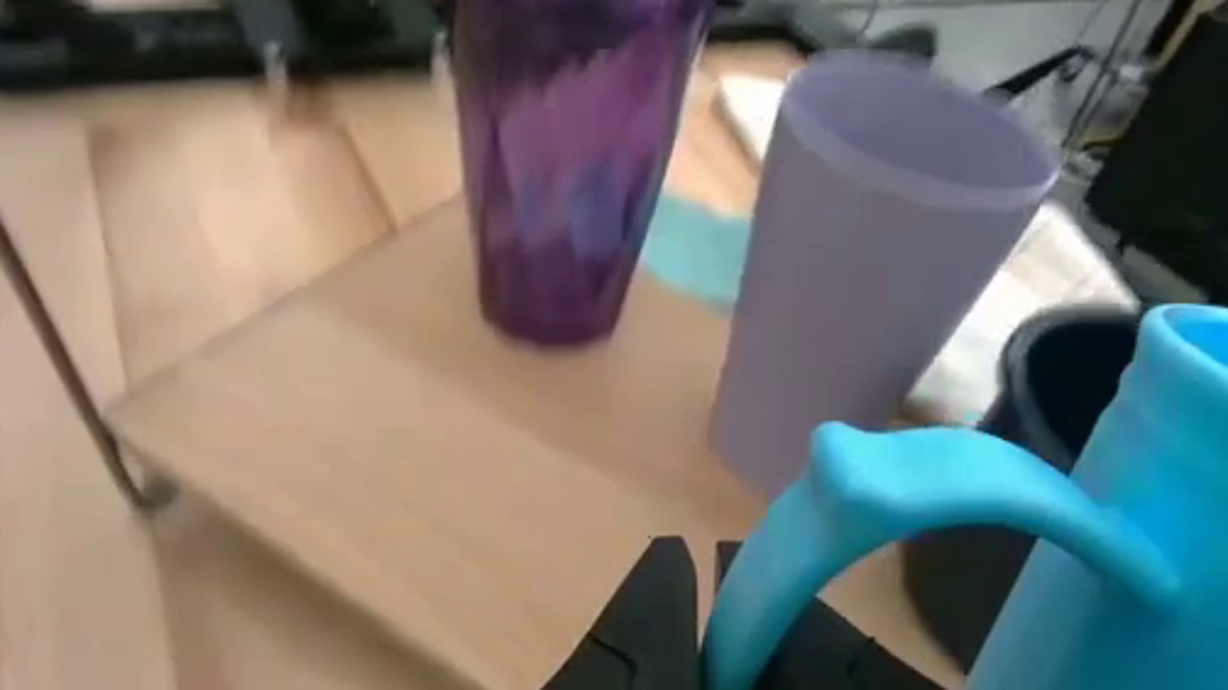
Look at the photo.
How much is the width of the purple tumbler @ (898, 248)?
A) 4 cm
B) 6 cm
B)
The purple tumbler @ (898, 248) — real length?
A) 6 cm
B) 30 cm
C) 3 cm
D) 14 cm
D)
How far back from the lens is the black mug?
A) 25 cm
B) 16 cm
C) 10 cm
A)
What depth does the camera see the purple tumbler @ (898, 248) at?
A) 20 cm
B) 5 cm
C) 8 cm
D) 13 cm
A)
